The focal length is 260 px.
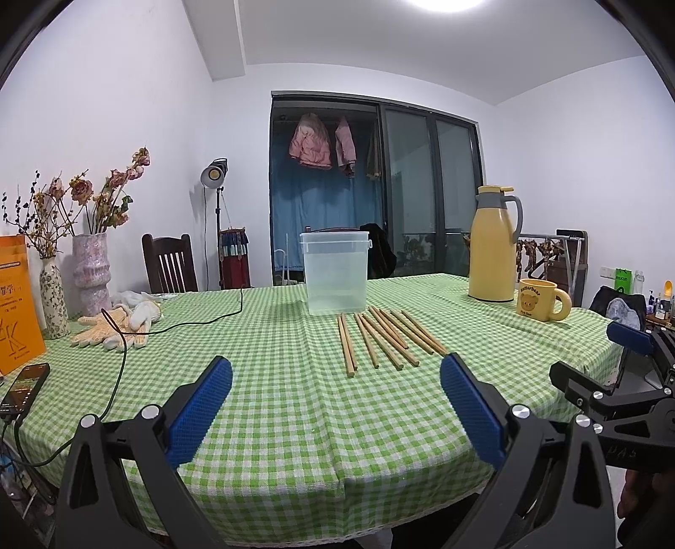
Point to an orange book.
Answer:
(17, 304)

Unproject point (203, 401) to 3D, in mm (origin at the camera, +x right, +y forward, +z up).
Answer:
(-50, 84, -45)

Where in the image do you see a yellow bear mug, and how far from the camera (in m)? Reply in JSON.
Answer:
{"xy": [542, 300], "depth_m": 0.404}

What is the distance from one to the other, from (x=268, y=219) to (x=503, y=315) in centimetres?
193.7

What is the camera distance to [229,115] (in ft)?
5.942

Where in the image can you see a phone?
(23, 389)

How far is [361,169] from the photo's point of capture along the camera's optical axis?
326.7cm

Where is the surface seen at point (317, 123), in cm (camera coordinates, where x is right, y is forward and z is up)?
(-20.0, 261.2, 188.8)

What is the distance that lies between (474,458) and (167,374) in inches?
14.60

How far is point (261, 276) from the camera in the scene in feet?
6.978

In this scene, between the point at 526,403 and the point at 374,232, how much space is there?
1294mm

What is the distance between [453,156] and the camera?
2413 mm

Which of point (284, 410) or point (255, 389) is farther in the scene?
point (255, 389)

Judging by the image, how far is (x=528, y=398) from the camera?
199mm

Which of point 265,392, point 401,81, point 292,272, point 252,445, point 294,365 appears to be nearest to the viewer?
point 252,445

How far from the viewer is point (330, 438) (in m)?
0.188

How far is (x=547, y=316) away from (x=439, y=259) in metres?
2.334

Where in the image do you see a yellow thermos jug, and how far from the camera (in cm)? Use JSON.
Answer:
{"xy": [494, 245], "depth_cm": 57.4}

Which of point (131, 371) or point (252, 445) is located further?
point (131, 371)

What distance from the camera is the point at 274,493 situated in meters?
0.135

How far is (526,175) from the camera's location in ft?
6.945

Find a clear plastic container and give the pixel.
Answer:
(336, 273)
